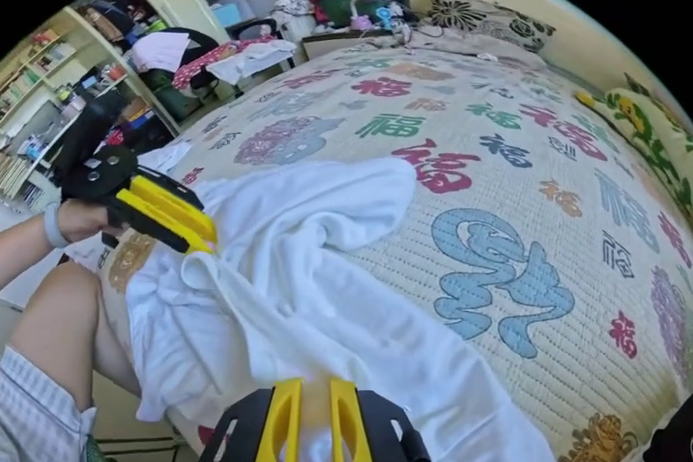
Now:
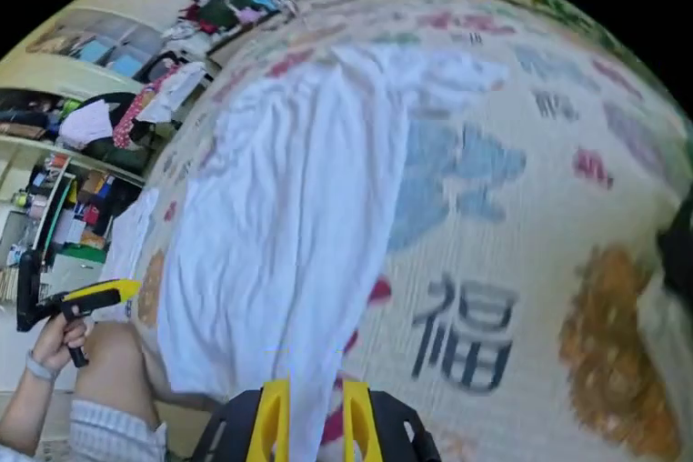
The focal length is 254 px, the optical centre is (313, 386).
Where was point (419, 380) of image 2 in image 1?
out of view
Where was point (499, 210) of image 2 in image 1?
[533, 349]
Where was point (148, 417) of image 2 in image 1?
[79, 393]
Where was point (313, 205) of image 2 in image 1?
[352, 251]
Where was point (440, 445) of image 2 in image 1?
out of view
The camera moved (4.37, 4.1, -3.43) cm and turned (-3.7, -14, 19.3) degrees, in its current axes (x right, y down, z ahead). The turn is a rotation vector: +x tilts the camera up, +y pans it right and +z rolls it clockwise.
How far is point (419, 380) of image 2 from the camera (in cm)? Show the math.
In image 1: out of view, so can't triangulate
Depth ~ 19.5 cm
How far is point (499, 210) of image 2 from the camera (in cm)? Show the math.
In image 1: (533, 349)
Lens distortion: too large to triangulate
Depth ~ 15.2 cm
